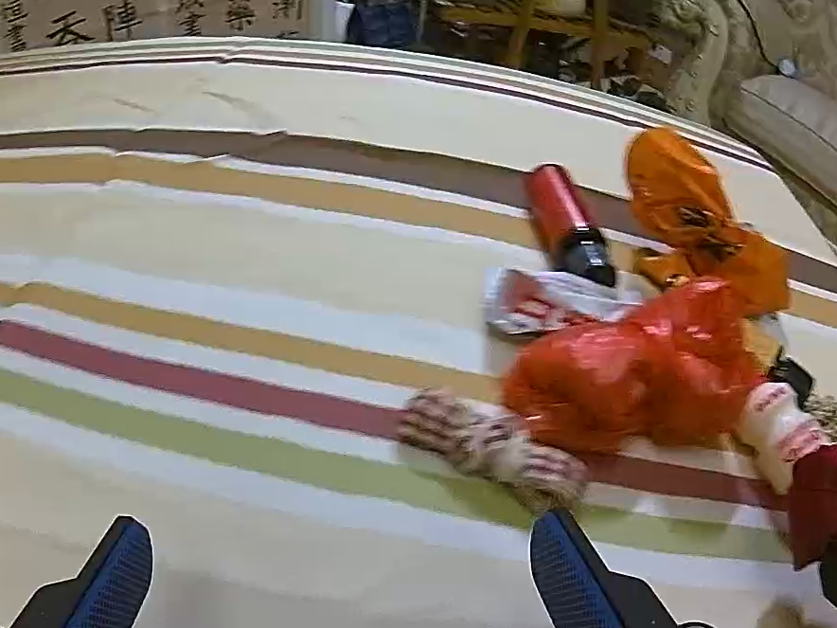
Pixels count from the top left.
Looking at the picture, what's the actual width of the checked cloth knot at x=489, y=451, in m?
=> 0.019
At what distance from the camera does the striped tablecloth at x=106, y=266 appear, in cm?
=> 21.2
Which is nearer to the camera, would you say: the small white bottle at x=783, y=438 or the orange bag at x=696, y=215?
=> small white bottle
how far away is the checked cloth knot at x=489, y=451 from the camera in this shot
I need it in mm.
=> 151
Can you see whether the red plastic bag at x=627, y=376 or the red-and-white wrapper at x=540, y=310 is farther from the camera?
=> red-and-white wrapper
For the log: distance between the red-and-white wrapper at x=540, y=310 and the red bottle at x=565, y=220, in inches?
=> 2.3
